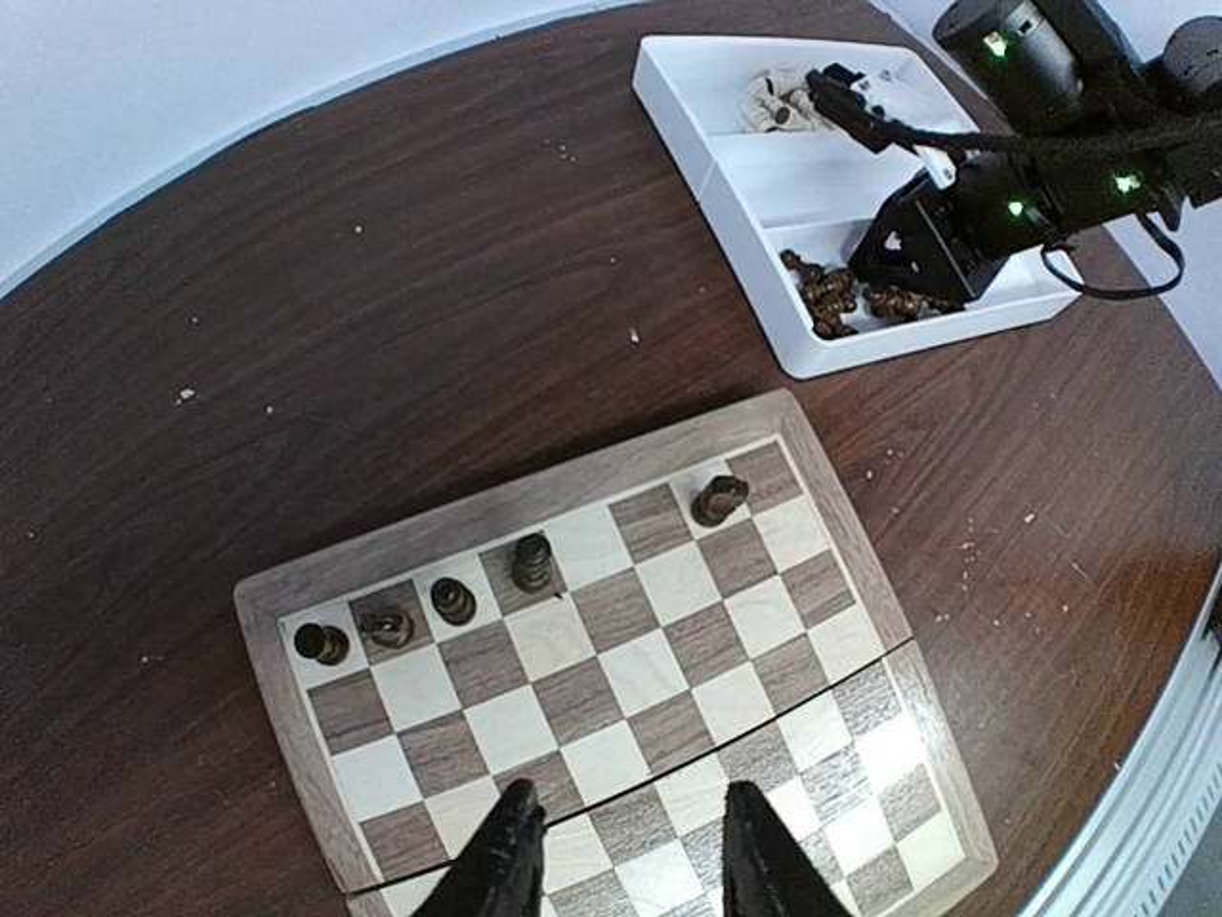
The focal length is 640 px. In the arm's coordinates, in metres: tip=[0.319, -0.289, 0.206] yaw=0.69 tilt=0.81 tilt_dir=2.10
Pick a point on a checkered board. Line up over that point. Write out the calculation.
Checkered board: at (676, 635)
Spot straight below the gripper: (569, 753)
Error right in the image ≈ 0.045 m
Error up in the image ≈ 0.052 m
Image right, in the arm's axes = (cos(yaw), sin(yaw)) = (cos(0.69), sin(0.69)) = (0.771, 0.637)
Image up, in the arm's axes = (-sin(yaw), cos(yaw)) = (-0.637, 0.771)
Move = error right · image right + error up · image up = 0.045 · (0.771, 0.637) + 0.052 · (-0.637, 0.771) = (0.002, 0.069) m
Goal = tip + move = (0.319, -0.289) + (0.002, 0.069) = (0.321, -0.220) m
Length of the move = √(0.002² + 0.069²) = 0.069 m
Lined up before the move (within 0.02 m)? 0.069 ≥ 0.02, so no
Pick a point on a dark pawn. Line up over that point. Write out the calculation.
Dark pawn: at (722, 495)
Spot straight below the gripper: (569, 753)
Error right in the image ≈ 0.058 m
Error up in the image ≈ 0.104 m
Image right, in the arm's axes = (cos(yaw), sin(yaw)) = (cos(0.69), sin(0.69)) = (0.771, 0.637)
Image up, in the arm's axes = (-sin(yaw), cos(yaw)) = (-0.637, 0.771)
Move = error right · image right + error up · image up = 0.058 · (0.771, 0.637) + 0.104 · (-0.637, 0.771) = (-0.022, 0.117) m
Goal = tip + move = (0.319, -0.289) + (-0.022, 0.117) = (0.297, -0.172) m
Length of the move = √((-0.022)² + 0.117²) = 0.119 m
Lined up before the move (within 0.02 m)? 0.119 ≥ 0.02, so no
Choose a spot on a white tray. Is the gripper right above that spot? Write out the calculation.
White tray: at (804, 191)
Spot straight below the gripper: (569, 753)
Error right in the image ≈ 0.148 m
Error up in the image ≈ 0.347 m
Image right, in the arm's axes = (cos(yaw), sin(yaw)) = (cos(0.69), sin(0.69)) = (0.771, 0.637)
Image up, in the arm's axes = (-sin(yaw), cos(yaw)) = (-0.637, 0.771)
Move = error right · image right + error up · image up = 0.148 · (0.771, 0.637) + 0.347 · (-0.637, 0.771) = (-0.107, 0.362) m
Goal = tip + move = (0.319, -0.289) + (-0.107, 0.362) = (0.212, 0.073) m
Length of the move = √((-0.107)² + 0.362²) = 0.377 m
Lined up (within 0.02 m)? 0.377 ≥ 0.02, so no
